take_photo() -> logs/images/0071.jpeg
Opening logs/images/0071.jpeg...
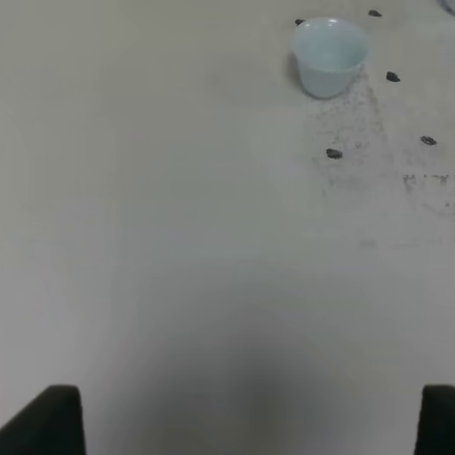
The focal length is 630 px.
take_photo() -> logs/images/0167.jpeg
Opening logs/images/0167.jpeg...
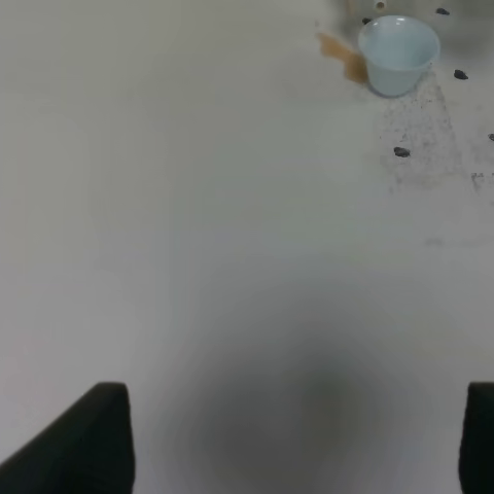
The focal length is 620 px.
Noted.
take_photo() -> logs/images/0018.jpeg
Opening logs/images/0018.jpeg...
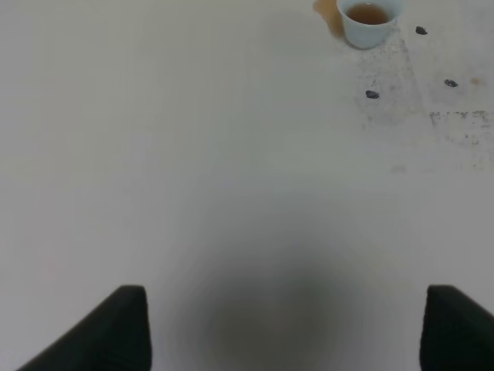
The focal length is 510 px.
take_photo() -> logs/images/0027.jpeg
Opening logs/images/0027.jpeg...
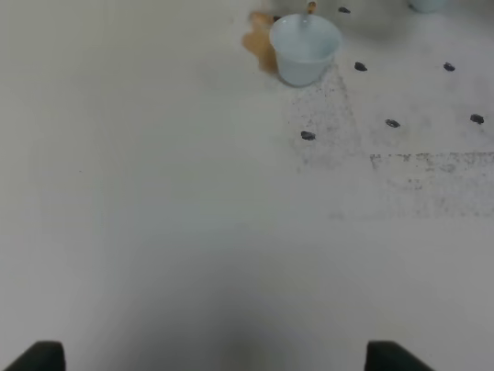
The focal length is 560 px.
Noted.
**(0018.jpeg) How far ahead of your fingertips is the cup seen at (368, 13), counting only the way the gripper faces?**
around 0.389 metres

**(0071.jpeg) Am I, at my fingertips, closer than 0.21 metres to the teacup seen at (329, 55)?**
no

